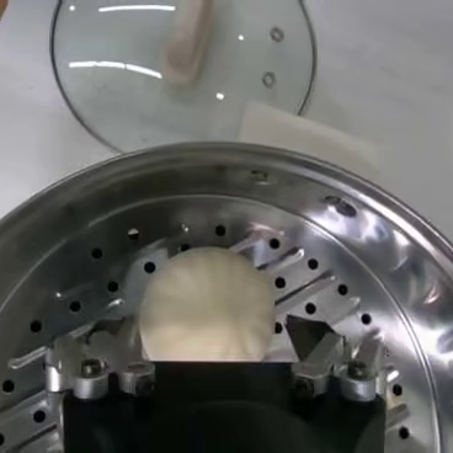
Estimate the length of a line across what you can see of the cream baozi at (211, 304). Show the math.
Physical span ≈ 7.6 cm
Endpoints: (140, 304), (273, 304)
Apparent span = 273 - 140 = 133 px
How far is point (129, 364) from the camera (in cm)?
15.8
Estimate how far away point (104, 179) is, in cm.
18.0
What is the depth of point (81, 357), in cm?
16.1
